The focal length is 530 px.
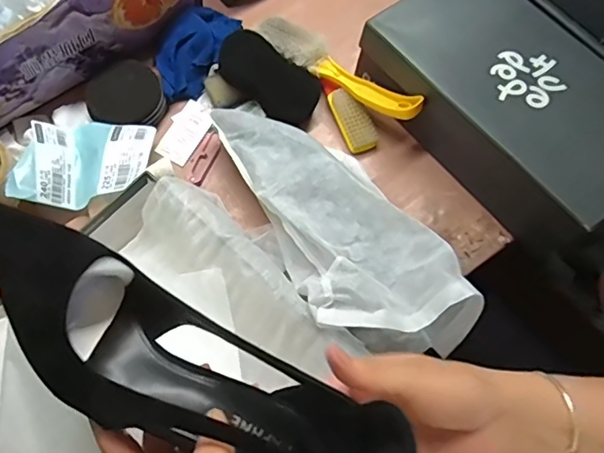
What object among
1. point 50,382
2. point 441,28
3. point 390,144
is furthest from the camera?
point 390,144

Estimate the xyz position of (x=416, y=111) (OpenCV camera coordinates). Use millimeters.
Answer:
(117, -122, 574)

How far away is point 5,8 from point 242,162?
306 mm

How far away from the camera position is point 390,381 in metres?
0.332

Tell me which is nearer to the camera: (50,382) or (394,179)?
(50,382)

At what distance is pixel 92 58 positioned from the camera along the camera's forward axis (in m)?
0.591

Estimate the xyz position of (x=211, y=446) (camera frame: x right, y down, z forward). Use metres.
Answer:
(-0.048, 0.114, 0.275)

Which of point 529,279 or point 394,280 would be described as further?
point 529,279

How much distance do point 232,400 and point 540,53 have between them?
1.549 feet

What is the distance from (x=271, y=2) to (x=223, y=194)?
0.289 meters

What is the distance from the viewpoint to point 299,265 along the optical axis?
0.497m

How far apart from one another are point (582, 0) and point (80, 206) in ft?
1.844

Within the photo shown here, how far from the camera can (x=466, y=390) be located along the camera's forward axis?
0.341 m

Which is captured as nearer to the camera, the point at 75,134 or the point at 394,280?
the point at 394,280

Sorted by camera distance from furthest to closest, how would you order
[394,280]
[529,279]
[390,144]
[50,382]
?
1. [529,279]
2. [390,144]
3. [394,280]
4. [50,382]

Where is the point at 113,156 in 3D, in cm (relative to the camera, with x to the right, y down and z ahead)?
(-20.3, -7.5, 54.0)

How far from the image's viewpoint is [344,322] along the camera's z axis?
0.429 m

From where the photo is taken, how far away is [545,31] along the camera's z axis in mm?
583

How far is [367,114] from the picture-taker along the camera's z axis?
61.8 cm

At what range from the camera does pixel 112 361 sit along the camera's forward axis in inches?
12.12

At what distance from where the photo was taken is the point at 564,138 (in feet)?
1.766

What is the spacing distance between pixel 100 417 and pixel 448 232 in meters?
0.421

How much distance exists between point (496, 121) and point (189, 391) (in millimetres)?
392
